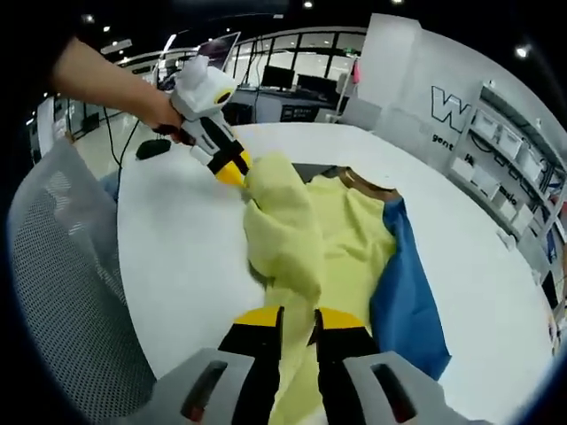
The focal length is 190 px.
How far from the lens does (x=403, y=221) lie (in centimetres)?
27.7

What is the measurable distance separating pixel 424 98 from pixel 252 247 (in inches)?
110.92

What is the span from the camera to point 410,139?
3.907 ft

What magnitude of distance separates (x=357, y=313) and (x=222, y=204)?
0.223 m

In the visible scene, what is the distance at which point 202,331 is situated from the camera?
0.418 feet

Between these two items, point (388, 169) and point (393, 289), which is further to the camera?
point (388, 169)

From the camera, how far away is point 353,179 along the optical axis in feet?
1.226

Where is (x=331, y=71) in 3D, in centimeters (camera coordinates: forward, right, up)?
(275.6, 74.6, 295.6)

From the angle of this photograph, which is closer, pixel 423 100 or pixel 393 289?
pixel 393 289

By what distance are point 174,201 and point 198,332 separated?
0.197m

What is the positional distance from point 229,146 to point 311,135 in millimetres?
450

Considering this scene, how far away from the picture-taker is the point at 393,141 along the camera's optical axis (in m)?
1.254

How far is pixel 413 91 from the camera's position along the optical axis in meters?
1.677

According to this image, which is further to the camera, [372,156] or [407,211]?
[372,156]

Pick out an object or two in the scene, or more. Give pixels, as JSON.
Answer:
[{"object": "mesh chair", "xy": [63, 292]}]

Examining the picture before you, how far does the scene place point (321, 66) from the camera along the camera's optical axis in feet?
9.355

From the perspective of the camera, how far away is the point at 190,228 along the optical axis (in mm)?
209

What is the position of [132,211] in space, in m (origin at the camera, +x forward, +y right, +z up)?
(0.210, -0.249, 0.016)
